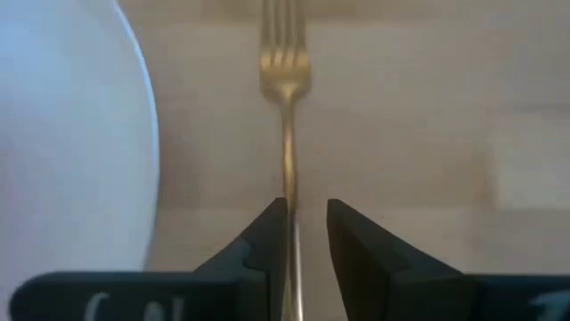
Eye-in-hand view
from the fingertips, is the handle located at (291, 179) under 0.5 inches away Nope.
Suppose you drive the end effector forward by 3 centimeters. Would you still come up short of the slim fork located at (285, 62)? Yep.
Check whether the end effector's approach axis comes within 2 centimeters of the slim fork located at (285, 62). Nope.
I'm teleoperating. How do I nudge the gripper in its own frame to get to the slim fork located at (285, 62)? 0.4 inches left / 2.0 inches up / 2.2 inches forward.
